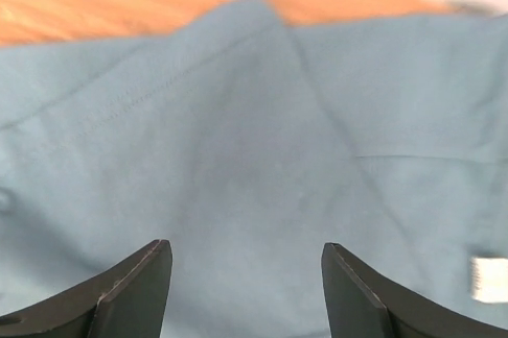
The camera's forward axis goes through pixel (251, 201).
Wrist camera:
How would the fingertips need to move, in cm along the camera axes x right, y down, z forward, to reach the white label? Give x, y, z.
(14.7, 2.4, 9.4)
